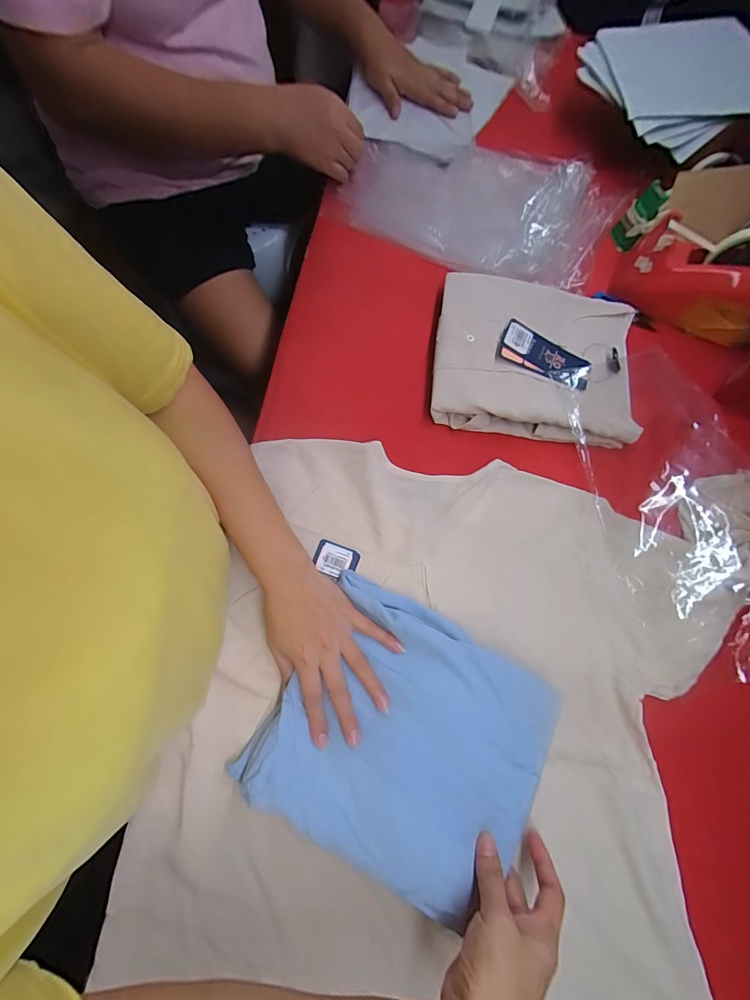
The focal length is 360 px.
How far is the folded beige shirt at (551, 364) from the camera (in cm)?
46.5
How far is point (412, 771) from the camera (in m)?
0.313
